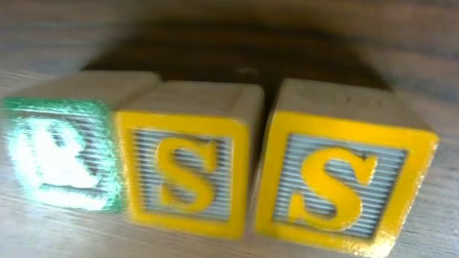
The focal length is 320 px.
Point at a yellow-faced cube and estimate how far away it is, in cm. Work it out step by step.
Position in the image: (348, 149)
Edge pixels: (264, 151), (420, 182)
Span in pixels = √((420 − 264)² + (182 − 151)²) = 159 px
True span ≈ 3.0 cm
Distance from the camera = focal length × true span / span in pixels = 320 × 3.0 / 159 = 6.0 cm
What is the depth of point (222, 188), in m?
0.071
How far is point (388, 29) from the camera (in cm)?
7.5
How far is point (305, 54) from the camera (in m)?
0.081
